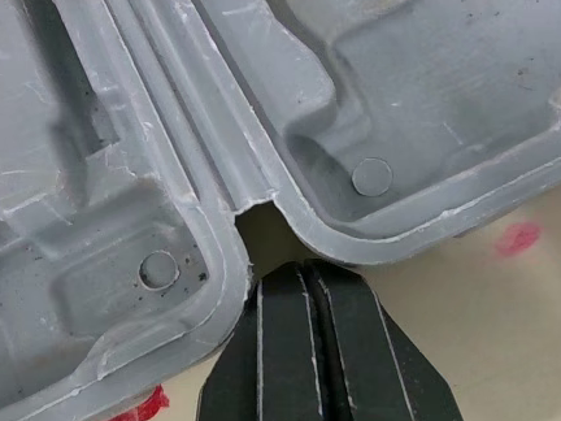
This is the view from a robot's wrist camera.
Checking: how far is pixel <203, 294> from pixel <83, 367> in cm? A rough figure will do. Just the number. 2
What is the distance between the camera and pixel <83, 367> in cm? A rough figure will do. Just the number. 8
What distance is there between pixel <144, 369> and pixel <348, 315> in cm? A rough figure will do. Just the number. 3
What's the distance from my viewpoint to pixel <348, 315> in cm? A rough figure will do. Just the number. 7
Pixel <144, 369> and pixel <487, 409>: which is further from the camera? pixel <487, 409>
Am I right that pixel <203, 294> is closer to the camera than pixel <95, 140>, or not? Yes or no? Yes
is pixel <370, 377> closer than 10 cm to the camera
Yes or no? Yes
